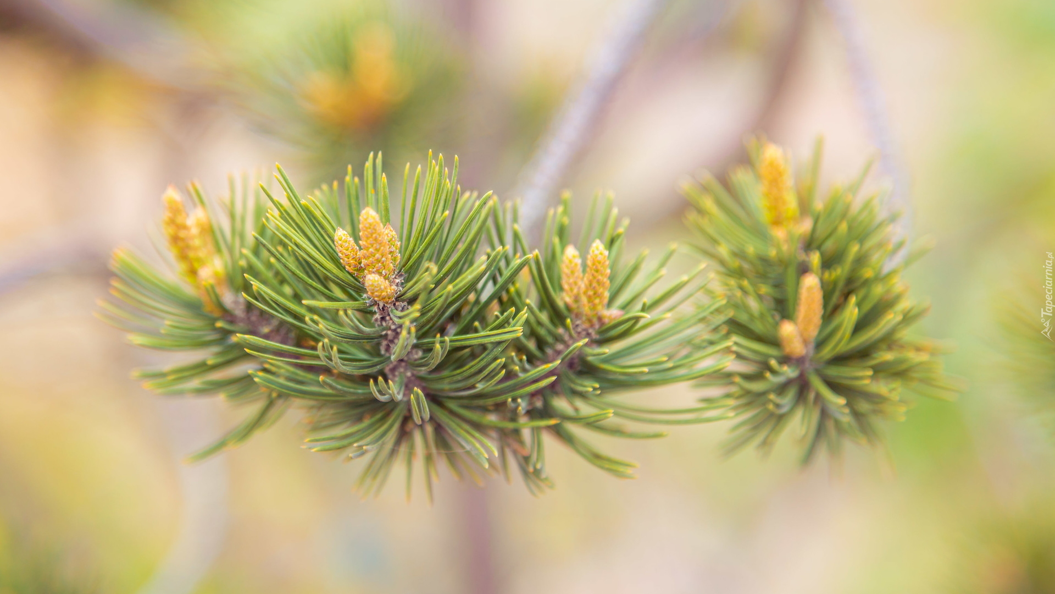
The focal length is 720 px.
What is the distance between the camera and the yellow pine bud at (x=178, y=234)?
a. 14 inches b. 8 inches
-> b
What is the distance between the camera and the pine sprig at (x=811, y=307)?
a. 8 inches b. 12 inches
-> a
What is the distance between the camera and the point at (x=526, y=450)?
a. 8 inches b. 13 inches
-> a
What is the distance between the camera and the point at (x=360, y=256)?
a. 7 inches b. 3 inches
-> a
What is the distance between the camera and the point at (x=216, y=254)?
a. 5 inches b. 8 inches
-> b
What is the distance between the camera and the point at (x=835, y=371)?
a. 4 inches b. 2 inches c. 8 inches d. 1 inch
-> c
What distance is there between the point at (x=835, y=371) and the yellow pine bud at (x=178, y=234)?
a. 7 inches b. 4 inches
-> a
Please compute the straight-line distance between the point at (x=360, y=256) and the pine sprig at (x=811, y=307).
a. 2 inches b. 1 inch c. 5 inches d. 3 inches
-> c
